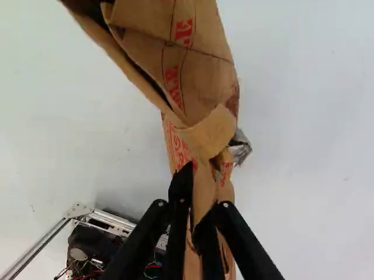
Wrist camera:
Measure how far the spot at pixel column 139, row 117 and the spot at pixel column 37, row 252 are from each other. [mm] Just the number.
=> 419
So how far is the spot at pixel column 206, row 190 from the spot at pixel column 256, row 27? [mm] Just the number.
=> 409
Measure how far the spot at pixel column 275, row 188 and the spot at pixel column 276, row 53 are from each other. [mm] Just the number.
=> 399
270 millimetres — is the spot at pixel column 292, row 136 closer than that to the camera?
=> no
Estimate the distance between the camera and the spot at pixel column 206, row 190. [mm] Just the number.
=> 124
